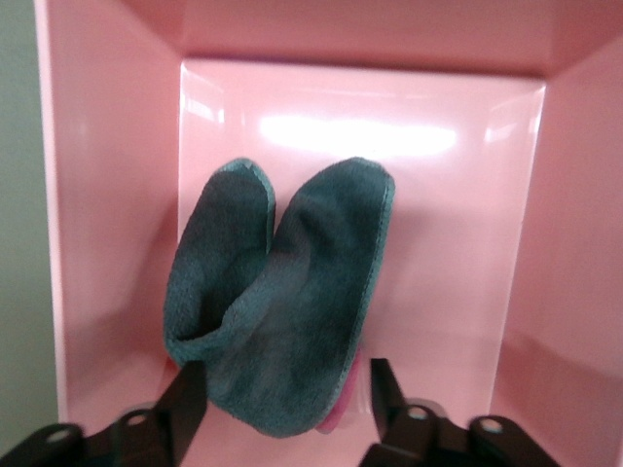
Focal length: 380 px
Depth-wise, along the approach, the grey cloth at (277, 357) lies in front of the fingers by 0.018 m.
